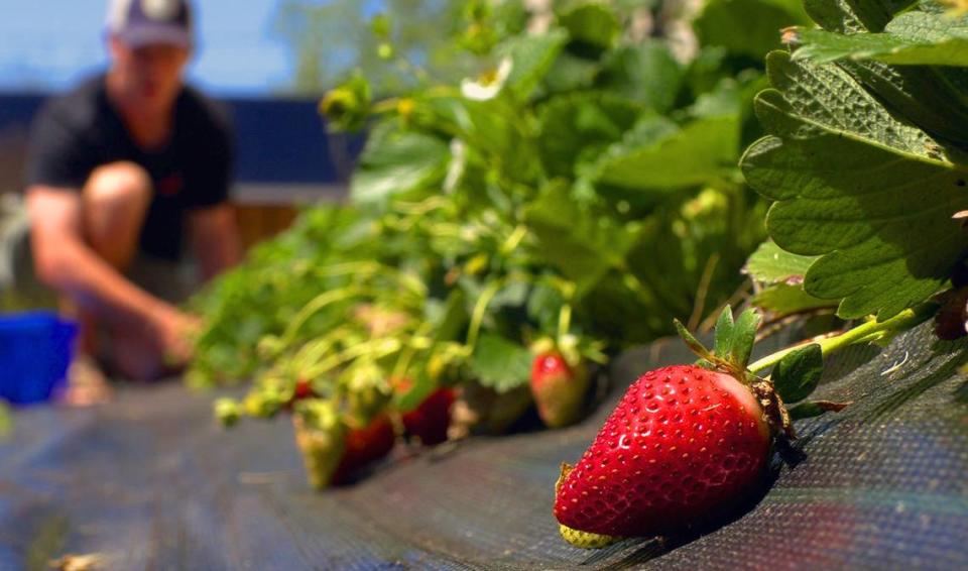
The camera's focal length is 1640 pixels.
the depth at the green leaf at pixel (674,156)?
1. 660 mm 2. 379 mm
1
